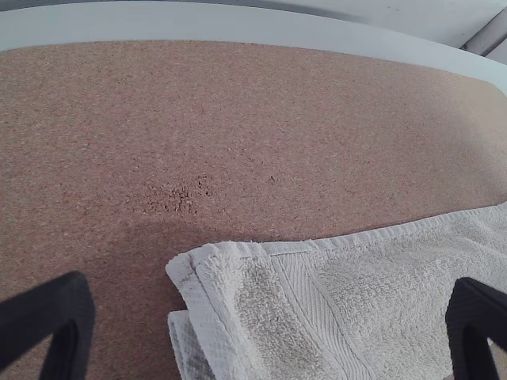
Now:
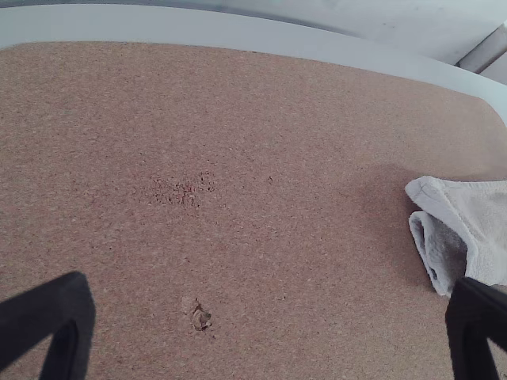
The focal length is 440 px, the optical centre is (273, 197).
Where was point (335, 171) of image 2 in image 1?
[341, 167]
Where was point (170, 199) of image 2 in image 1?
[166, 206]
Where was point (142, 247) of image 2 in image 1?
[137, 259]
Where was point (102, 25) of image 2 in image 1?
[92, 25]
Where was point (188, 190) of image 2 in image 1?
[185, 195]
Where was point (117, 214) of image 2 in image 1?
[111, 226]
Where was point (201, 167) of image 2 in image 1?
[198, 170]
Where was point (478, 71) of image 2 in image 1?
[484, 53]
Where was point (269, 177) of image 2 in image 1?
[271, 177]
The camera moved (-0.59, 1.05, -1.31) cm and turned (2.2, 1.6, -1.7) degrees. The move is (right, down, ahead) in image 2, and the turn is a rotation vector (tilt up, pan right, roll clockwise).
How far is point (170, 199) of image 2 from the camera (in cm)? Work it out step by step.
Same point in image 1: (166, 206)
Lens distortion: small
Without the rotation = (166, 206) rotated by (-2.2, -1.6, 1.7) degrees = (152, 220)
Disparity in y = 220 - 199 = 21 px
Pixels from centre = 220 - 197 = 23 px
Depth = (focal length * move down - pixels from centre * move ahead) / disparity = (440 * 1.05 - 23 * (-1.31)) / 21 = (462 - (-30.13)) / 21 = 492.13 / 21 = 23.4 cm
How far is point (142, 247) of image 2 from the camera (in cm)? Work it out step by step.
Same point in image 1: (137, 259)
Lens distortion: too large to triangulate
Estimated depth: about 21.4 cm
